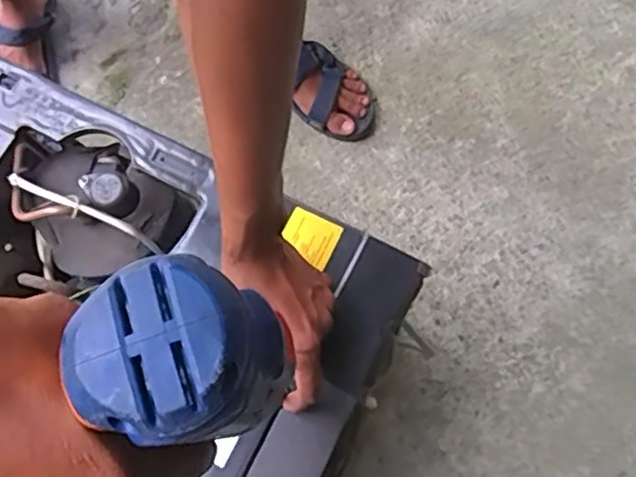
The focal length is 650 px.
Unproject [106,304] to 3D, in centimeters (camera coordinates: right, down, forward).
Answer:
(-5.8, 1.7, 17.8)

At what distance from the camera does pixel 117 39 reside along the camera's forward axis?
1.007 m

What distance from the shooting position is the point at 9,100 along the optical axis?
603 millimetres

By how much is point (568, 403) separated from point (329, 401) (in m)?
0.478

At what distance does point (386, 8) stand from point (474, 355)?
521mm

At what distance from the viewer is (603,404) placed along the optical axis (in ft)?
2.897

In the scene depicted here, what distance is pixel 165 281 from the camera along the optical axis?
0.179 meters

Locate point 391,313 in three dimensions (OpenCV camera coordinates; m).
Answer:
(0.059, 0.058, 0.550)

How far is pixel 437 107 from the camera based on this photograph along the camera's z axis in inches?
37.21

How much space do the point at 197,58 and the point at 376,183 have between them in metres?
0.579

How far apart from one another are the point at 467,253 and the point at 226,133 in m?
0.582

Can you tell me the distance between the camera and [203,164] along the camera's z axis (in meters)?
0.581

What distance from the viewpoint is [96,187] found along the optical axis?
59.7 centimetres

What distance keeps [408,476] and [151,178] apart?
50.8 cm

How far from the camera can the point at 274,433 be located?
525mm

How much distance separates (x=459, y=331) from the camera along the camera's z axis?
0.889 meters

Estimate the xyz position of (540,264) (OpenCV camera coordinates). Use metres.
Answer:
(0.300, 0.030, 0.913)

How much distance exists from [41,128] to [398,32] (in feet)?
1.868
